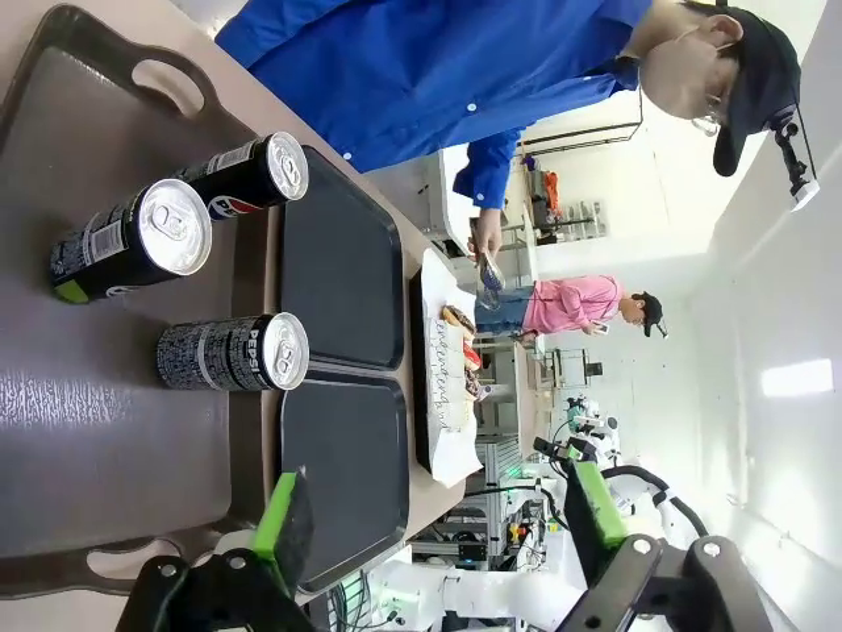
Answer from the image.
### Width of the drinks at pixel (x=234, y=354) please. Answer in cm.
4.9 centimeters

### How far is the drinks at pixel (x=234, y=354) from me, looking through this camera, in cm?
29.1 centimeters

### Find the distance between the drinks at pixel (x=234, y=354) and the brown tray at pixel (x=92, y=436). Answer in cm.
12.2 centimeters

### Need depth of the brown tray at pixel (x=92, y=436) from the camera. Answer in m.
0.267 meters

